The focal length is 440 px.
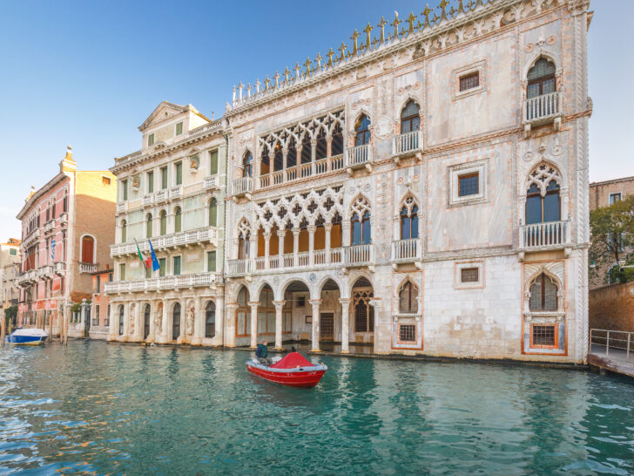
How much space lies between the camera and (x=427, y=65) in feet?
66.3

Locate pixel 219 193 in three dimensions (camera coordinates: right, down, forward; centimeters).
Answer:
(-621, -287, 2786)

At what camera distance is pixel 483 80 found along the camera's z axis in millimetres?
18516

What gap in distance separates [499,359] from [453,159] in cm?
847

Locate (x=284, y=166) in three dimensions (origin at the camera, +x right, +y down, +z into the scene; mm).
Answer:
(-1858, -4088, 24781)

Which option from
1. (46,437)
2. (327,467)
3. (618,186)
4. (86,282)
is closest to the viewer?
(327,467)

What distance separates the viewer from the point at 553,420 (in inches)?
372

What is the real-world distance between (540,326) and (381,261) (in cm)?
706

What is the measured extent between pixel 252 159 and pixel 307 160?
3.47 m

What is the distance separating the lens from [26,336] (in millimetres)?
32656

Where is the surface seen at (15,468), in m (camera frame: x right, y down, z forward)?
(-5.02, 3.83, 7.24)

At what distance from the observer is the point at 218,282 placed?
88.4ft

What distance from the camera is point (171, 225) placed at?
3058 cm

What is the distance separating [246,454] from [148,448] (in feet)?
6.25

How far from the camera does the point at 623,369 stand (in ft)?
43.2

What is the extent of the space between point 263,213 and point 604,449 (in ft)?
66.6

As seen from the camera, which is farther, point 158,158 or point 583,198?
point 158,158

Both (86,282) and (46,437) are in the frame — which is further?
(86,282)

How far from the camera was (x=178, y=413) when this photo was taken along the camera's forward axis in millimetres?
10586

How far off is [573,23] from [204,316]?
24.6 meters

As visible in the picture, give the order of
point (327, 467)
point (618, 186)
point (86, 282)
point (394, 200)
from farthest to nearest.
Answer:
point (86, 282)
point (618, 186)
point (394, 200)
point (327, 467)

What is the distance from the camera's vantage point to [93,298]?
38.2 metres

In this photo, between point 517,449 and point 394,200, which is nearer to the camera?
point 517,449
